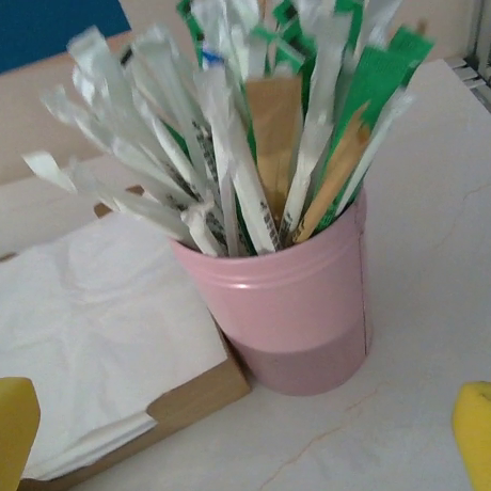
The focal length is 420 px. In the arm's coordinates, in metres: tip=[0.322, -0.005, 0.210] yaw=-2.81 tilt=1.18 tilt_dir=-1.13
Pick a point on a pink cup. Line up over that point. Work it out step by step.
Pink cup: at (289, 303)
Spot straight below the gripper: below the picture
Gap right in the picture ≈ 0.002 m
Gap up in the picture ≈ 0.077 m
Picture right, in the arm's axes = (cos(yaw), sin(yaw)) = (cos(-2.81), sin(-2.81)) = (-0.946, -0.326)
Picture up, in the arm's axes = (-sin(yaw), cos(yaw)) = (0.326, -0.946)
Move = gap right × picture right + gap up × picture up = 0.002 × (-0.946, -0.326) + 0.077 × (0.326, -0.946) = (0.023, -0.073) m
Target = tip + move = (0.322, -0.005) + (0.023, -0.073) = (0.345, -0.078) m
Distance to move = √(0.023² + (-0.073)²) = 0.077 m
Lined up before moving (within 0.02 m)? 0.077 ≥ 0.02, so no
